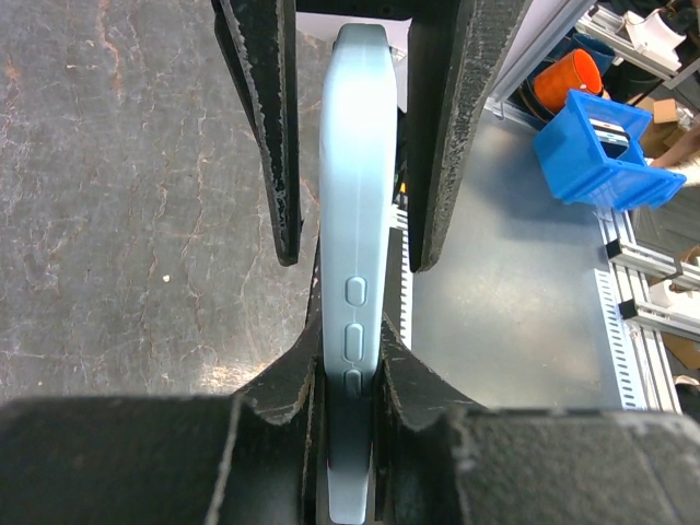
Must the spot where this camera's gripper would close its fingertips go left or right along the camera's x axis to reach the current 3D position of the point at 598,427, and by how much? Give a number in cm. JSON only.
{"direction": "right", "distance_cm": 2.0}

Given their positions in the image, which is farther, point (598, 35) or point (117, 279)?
point (598, 35)

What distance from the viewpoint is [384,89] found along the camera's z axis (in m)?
0.07

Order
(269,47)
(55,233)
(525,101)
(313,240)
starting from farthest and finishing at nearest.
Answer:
(525,101)
(313,240)
(55,233)
(269,47)

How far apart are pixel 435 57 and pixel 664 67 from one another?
139.9 centimetres

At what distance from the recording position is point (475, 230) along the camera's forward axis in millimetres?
634

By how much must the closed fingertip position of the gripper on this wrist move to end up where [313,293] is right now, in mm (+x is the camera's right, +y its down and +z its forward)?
(-47, 15, 341)

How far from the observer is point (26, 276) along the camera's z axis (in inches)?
15.20

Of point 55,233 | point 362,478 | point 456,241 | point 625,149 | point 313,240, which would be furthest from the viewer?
point 625,149

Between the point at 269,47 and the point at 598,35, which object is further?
the point at 598,35

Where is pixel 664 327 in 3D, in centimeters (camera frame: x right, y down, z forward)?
(50.6, 10.5, 69.7)

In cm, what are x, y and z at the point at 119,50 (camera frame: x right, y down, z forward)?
(-29.5, -26.6, 52.9)

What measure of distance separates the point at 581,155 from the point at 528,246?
174 mm

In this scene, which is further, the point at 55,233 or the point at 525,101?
the point at 525,101

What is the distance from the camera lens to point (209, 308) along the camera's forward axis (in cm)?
43.8

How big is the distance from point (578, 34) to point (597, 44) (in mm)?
105

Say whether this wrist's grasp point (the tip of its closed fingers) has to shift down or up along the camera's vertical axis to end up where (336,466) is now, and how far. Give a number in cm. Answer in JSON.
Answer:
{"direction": "down", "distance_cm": 3.2}

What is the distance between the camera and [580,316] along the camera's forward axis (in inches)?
25.34

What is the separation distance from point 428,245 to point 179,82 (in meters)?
0.55

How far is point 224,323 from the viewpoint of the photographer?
17.23 inches

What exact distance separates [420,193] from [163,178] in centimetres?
44.4

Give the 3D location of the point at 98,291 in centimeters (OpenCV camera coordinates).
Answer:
(-24.5, 2.6, 40.4)

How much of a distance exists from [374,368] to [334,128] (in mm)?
54

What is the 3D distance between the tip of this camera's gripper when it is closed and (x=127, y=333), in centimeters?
33.1

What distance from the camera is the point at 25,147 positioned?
1.425 ft

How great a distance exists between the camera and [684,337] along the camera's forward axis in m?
0.72

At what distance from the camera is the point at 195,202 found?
48.2 centimetres
